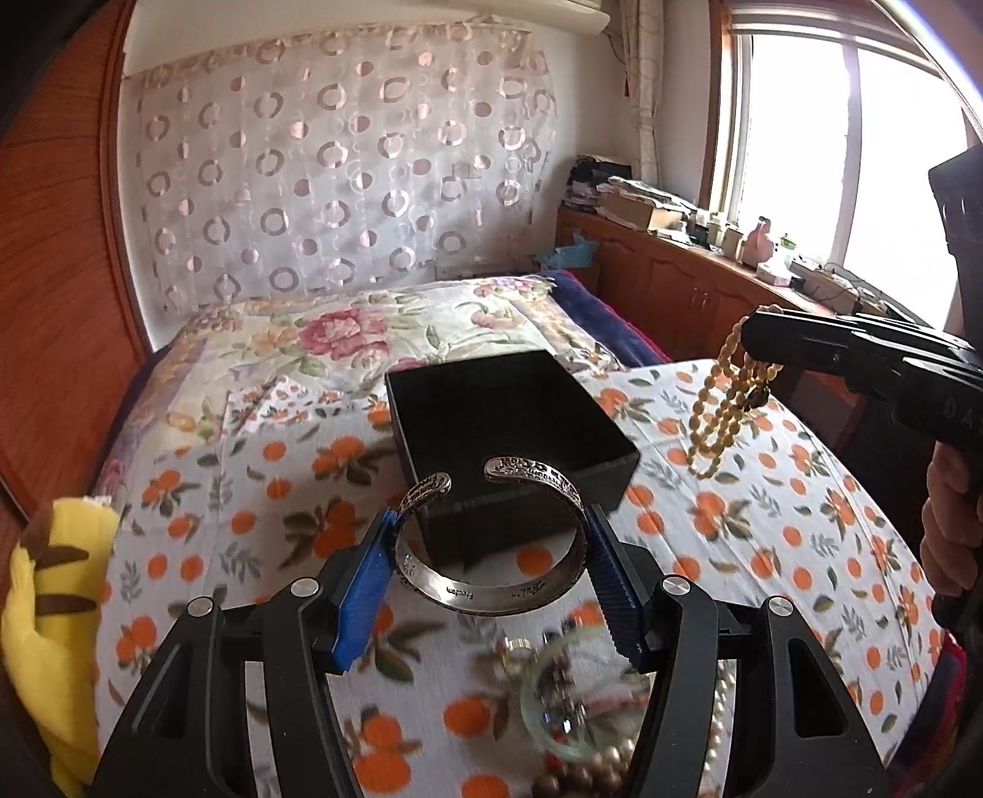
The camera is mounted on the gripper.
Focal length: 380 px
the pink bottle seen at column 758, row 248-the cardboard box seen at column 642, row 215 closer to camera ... the pink bottle
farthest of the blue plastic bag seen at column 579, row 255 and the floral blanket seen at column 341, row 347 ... the blue plastic bag
